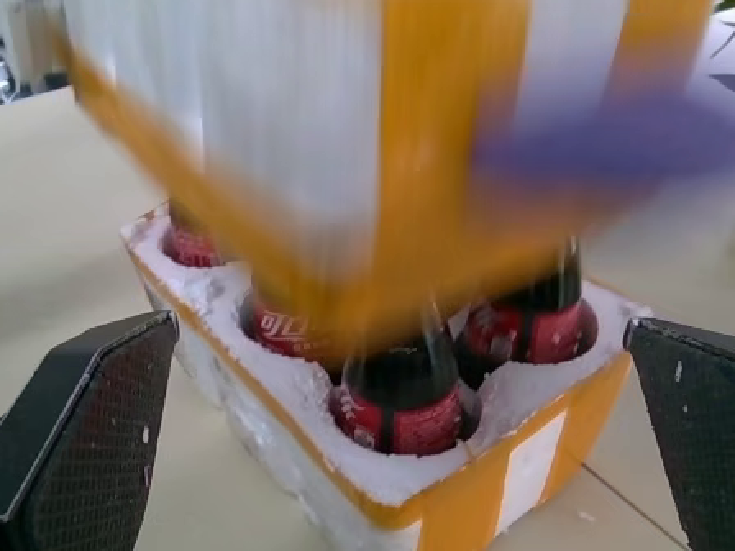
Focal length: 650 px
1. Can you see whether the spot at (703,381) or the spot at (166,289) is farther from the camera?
the spot at (166,289)
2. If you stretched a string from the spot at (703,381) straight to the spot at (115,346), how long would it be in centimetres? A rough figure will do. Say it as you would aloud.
seven centimetres
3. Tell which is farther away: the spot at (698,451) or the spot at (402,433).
the spot at (402,433)
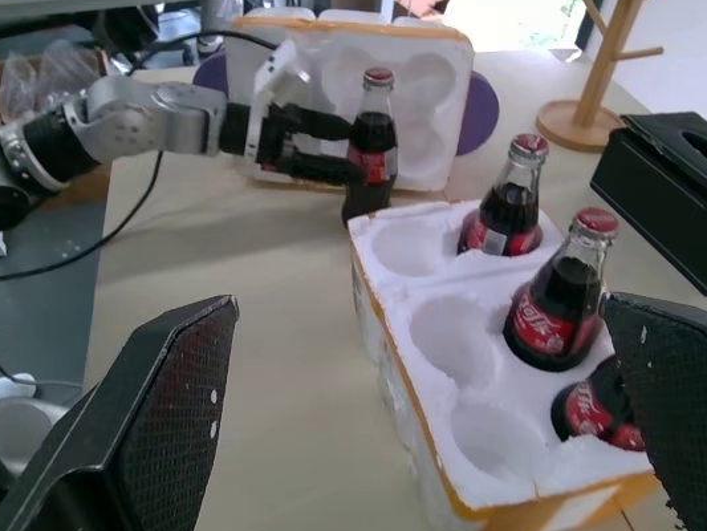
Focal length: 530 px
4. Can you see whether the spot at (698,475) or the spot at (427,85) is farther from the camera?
the spot at (427,85)
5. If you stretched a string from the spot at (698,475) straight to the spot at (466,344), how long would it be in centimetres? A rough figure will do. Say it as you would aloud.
thirty-one centimetres
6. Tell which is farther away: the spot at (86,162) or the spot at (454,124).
the spot at (454,124)
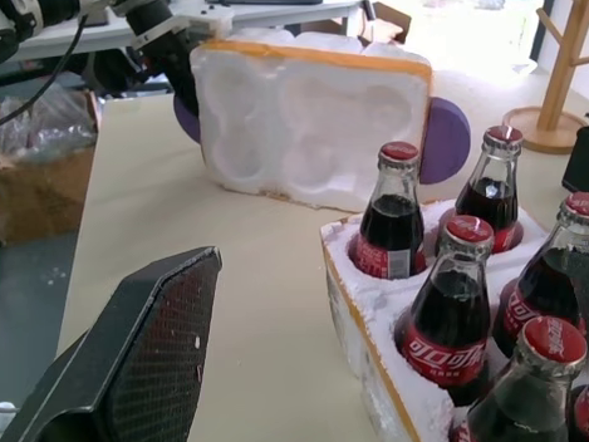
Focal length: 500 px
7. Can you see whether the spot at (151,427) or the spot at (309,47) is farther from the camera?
the spot at (309,47)
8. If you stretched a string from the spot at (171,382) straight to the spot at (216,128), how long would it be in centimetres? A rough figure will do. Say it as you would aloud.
fifty centimetres
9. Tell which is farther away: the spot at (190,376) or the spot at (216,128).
the spot at (216,128)
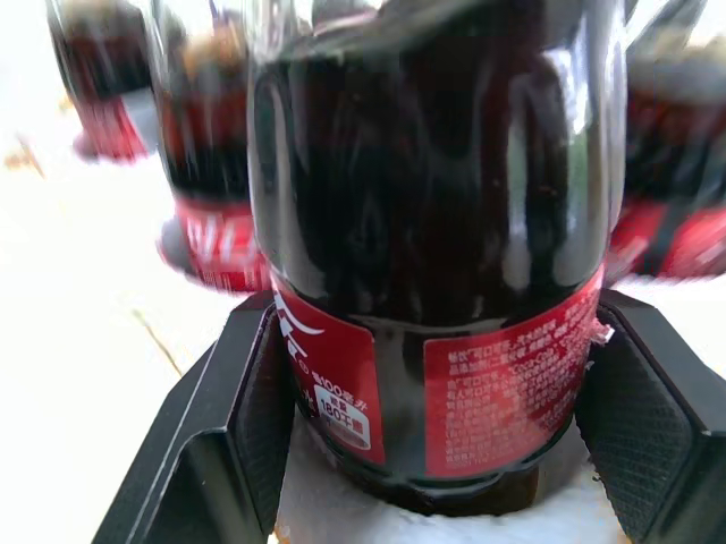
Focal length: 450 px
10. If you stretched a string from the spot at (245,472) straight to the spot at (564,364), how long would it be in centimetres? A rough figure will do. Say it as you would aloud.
five centimetres
